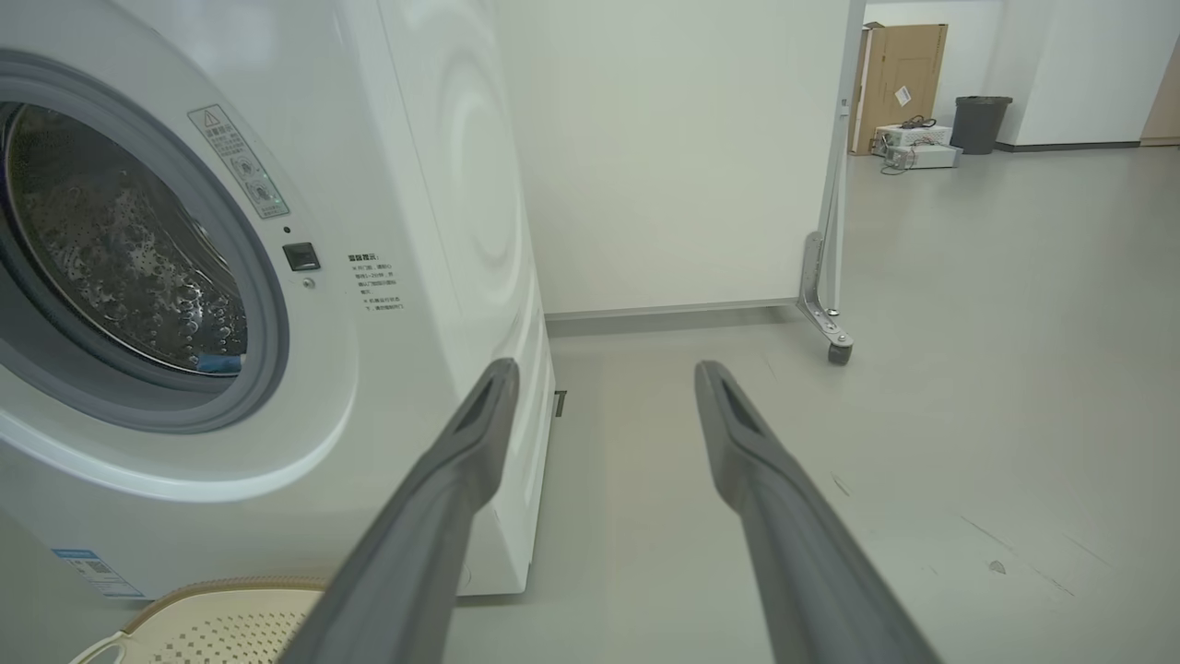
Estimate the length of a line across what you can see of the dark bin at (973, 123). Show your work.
Real size ≈ 22.8 cm
Edge pixels: (954, 120), (999, 127)
Size in pixels = √((999 − 954)² + (127 − 120)²) = 46 px
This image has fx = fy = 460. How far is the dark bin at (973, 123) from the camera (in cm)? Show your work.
Distance = focal length × real size / size in pixels = 460 × 22.8 / 46 = 228.0 cm
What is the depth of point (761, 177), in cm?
84.1
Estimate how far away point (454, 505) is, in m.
0.069
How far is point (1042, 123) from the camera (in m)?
2.105
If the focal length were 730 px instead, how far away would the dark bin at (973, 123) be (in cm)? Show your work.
Distance = focal length × real size / size in pixels = 730 × 22.8 / 46 = 361.8 cm
